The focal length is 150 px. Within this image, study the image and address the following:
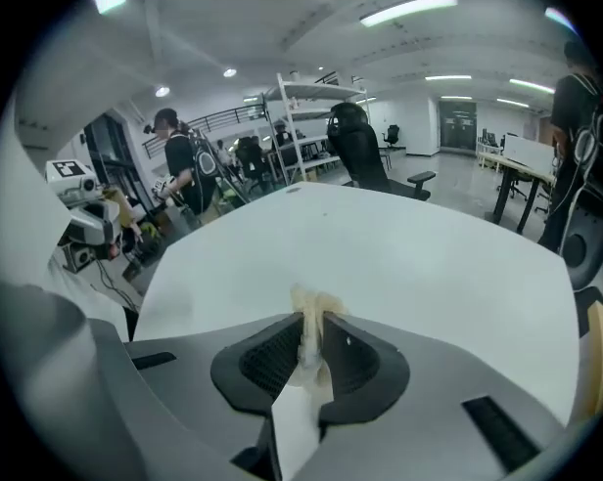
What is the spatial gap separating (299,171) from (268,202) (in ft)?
6.650

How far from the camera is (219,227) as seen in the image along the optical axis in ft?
1.429

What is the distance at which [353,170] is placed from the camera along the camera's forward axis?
3.049 ft

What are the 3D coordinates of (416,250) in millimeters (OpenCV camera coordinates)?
(146, 13, 159)

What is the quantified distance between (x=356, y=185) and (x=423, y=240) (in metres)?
0.940

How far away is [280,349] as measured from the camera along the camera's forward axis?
0.076 m

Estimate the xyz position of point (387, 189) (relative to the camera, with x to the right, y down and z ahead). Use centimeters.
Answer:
(52.7, -32.3, 81.6)

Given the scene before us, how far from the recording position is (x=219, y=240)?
35.4 cm

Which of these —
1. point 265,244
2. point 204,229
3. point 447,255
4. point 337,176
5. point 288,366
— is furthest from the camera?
point 337,176

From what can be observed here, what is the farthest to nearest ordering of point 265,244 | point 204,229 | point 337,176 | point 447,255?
1. point 337,176
2. point 204,229
3. point 265,244
4. point 447,255

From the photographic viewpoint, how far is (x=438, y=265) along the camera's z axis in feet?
0.429

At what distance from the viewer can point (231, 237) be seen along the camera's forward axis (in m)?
0.347

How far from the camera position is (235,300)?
179mm

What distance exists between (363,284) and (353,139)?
853 mm

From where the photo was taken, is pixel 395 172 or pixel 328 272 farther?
pixel 395 172

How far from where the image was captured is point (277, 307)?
0.155 metres

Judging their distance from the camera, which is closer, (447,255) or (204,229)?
(447,255)

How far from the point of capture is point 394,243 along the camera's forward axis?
181mm

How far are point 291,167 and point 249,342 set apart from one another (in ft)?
8.725

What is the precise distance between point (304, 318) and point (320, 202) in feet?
1.010

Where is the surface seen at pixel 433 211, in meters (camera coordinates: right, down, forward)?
(0.237, -0.054, 0.211)

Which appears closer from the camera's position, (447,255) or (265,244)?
(447,255)
